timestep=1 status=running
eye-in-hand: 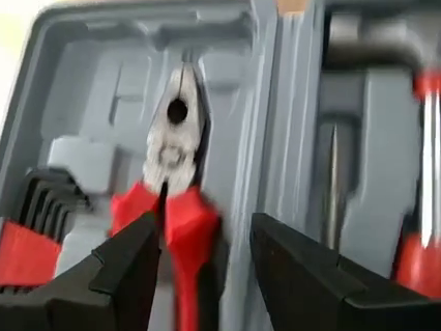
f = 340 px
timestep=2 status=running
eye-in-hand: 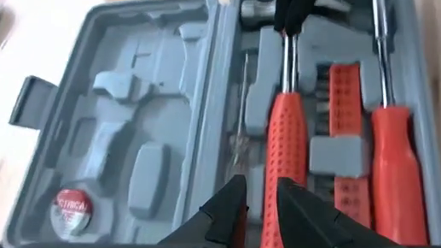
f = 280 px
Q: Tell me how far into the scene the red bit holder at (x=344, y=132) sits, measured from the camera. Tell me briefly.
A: Estimated at 6.4 in.
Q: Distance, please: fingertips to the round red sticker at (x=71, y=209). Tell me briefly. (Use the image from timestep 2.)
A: Looks like 5.7 in.
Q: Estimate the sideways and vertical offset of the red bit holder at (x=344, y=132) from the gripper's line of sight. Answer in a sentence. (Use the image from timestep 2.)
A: I'd say 2.2 in right and 0.2 in up.
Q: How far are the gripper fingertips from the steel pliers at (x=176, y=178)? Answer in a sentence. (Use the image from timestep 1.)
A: The steel pliers at (x=176, y=178) are 1.3 in away.
